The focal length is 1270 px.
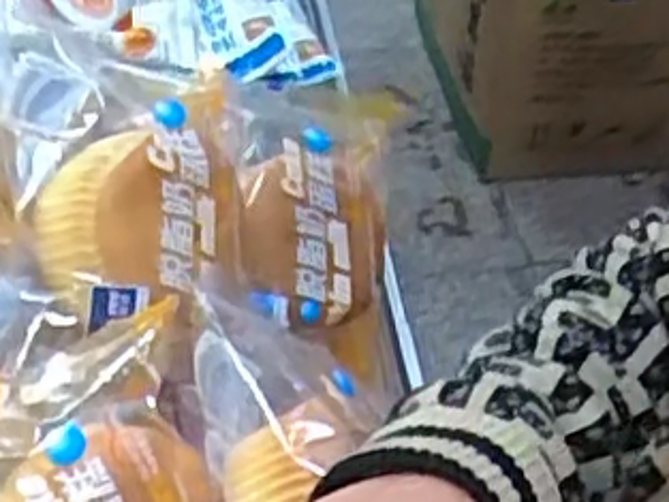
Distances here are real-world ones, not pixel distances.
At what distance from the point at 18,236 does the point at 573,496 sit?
0.708 ft

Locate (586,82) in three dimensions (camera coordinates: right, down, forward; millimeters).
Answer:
(370, -248, 1868)

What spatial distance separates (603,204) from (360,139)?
4.874ft

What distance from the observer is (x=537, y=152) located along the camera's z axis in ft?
6.377

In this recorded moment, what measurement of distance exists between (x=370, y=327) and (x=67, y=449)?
0.609ft

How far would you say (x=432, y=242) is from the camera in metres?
1.887

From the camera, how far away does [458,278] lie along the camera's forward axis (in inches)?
72.56

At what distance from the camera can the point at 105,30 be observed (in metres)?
0.607

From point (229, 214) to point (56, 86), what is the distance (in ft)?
0.243

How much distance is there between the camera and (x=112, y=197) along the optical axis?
0.413 m

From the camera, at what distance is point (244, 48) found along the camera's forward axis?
620mm

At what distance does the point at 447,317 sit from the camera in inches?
70.90

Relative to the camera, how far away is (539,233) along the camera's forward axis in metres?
1.916

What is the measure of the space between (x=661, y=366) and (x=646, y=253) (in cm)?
4.4

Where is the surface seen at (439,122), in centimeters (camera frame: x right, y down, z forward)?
(17.2, -21.0, 209.3)

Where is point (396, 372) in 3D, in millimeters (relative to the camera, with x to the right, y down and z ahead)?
(26, 51, 533)

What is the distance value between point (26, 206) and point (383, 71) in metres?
1.729

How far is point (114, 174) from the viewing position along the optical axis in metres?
0.416
